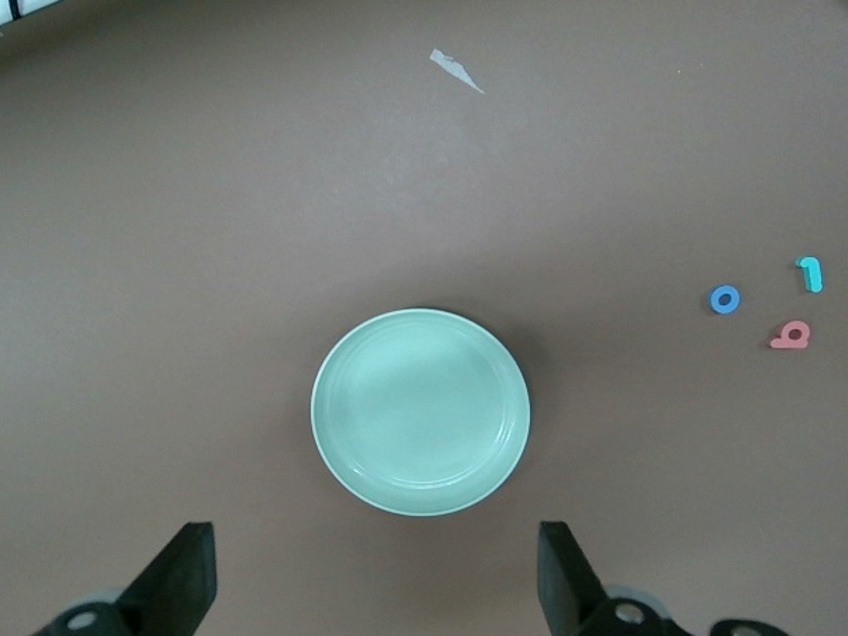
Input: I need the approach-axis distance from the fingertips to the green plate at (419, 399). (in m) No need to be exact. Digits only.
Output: 0.34
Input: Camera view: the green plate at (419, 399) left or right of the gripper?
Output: right
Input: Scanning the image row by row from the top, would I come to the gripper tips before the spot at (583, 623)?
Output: yes
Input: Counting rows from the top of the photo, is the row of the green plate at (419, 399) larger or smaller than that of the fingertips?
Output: smaller
